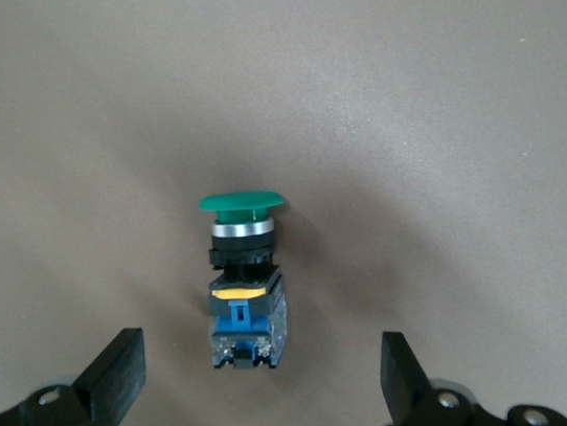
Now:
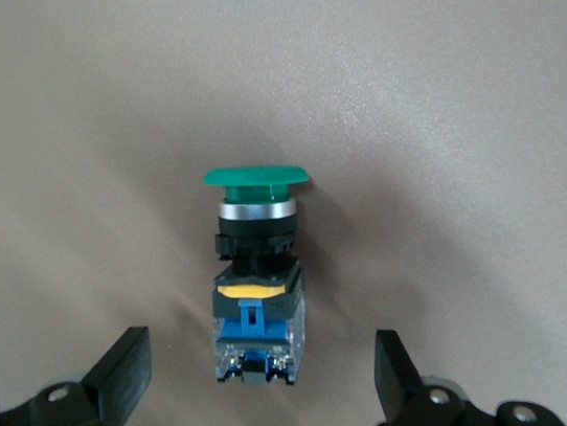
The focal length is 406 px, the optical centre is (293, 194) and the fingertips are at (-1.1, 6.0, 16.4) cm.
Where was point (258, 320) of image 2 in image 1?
[245, 317]
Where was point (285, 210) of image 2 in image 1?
[264, 228]
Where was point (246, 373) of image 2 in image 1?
[237, 360]
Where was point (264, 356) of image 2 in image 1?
[251, 346]
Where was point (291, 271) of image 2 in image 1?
[271, 276]
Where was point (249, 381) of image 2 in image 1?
[240, 367]
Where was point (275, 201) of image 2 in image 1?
[257, 221]
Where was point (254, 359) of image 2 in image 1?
[243, 349]
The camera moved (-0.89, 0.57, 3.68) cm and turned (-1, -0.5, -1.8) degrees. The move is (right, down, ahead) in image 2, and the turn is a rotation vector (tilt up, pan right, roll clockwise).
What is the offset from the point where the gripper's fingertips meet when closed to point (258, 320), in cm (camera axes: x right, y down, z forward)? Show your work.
In image 1: (245, 317)
Lens distortion: small
With the camera's turn undone = (245, 317) rotated by (1, 0.5, 1.8) degrees = (245, 308)
Shift in x = 245 - 258 = -13 px
Pixels from centre = 245 - 293 = -48 px
Depth = (focal length · move right - pixels from centre · move ahead) / shift = (406 · (-0.89) - (-48) · 3.68) / (-13) = (-361.34 - (-176.64)) / (-13) = -184.7 / (-13) = 14.2 cm
Right of the camera = (x - centre x) · depth / focal length = (258 - 293) · 14.2 / 406 = -1.2 cm
Down from the camera = (y - centre y) · depth / focal length = (320 - 194) · 14.2 / 406 = 4.4 cm
Offset = (right, down, depth) - fingertips = (-1.2, 4.4, 14.2) - (-1.1, 6.0, 16.4) = (-0.1, -1.6, -2.2) cm
Between the fingers? maybe
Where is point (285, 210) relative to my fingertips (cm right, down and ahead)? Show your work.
In image 1: (264, 228)
Lens distortion: small
With the camera's turn undone = (264, 228) rotated by (1, 0.5, 1.8) degrees = (267, 220)
Shift in x = 267 - 285 = -18 px
Pixels from centre = 267 - 293 = -26 px
Depth = (focal length · move right - pixels from centre · move ahead) / shift = (406 · (-0.89) - (-26) · 3.68) / (-18) = (-361.34 - (-95.68)) / (-18) = -265.66 / (-18) = 14.8 cm
Right of the camera = (x - centre x) · depth / focal length = (285 - 293) · 14.8 / 406 = -0.3 cm
Down from the camera = (y - centre y) · depth / focal length = (210 - 194) · 14.8 / 406 = 0.6 cm
Offset = (right, down, depth) - fingertips = (-0.3, 0.6, 14.8) - (-1.1, 6.0, 16.4) = (0.8, -5.4, -1.6) cm
Between the fingers? no
